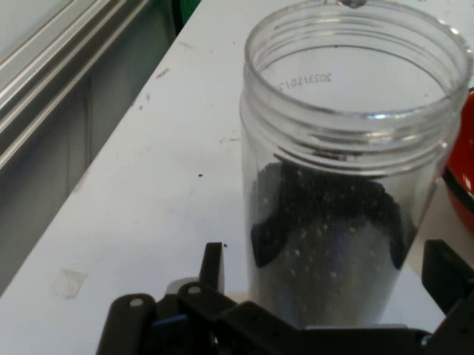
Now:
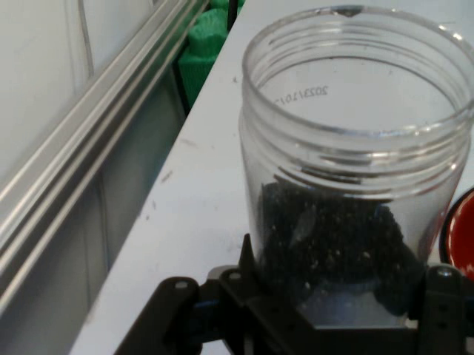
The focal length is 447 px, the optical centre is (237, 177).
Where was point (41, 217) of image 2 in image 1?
[28, 101]
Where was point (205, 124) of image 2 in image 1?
[204, 30]
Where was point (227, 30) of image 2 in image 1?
out of view
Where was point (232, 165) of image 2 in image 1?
[230, 70]
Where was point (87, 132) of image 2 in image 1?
[80, 25]
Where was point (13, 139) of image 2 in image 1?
[3, 24]
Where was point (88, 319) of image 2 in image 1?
[76, 190]
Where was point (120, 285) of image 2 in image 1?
[110, 164]
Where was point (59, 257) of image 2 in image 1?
[40, 156]
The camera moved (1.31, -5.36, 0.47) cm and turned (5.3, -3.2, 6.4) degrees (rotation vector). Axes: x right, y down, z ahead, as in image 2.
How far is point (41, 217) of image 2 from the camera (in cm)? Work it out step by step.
Same point in image 1: (28, 101)
Lens distortion: small
Corrected for the turn = (28, 101) rotated by (-5.3, 3.2, -6.4) degrees = (55, 166)
Shift in y = 166 − 217 = -51 px
Pixels from centre = 166 − 177 = -11 px
Depth = (focal length × move down − pixels from centre × move ahead) ÷ shift = (447 × (-5.36) − (-11) × 0.47) ÷ (-51) = (-2395.92 − (-5.17)) ÷ (-51) = -2390.75 ÷ (-51) = 46.9 cm
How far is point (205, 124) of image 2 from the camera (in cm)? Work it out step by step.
Same point in image 1: (204, 30)
Lens distortion: small
Corrected for the turn = (204, 30) rotated by (-5.3, 3.2, -6.4) degrees = (216, 78)
Shift in y = 78 − 124 = -46 px
Pixels from centre = 78 − 177 = -99 px
Depth = (focal length × move down − pixels from centre × move ahead) ÷ shift = (447 × (-5.36) − (-99) × 0.47) ÷ (-46) = (-2395.92 − (-46.53)) ÷ (-46) = -2349.39 ÷ (-46) = 51.1 cm
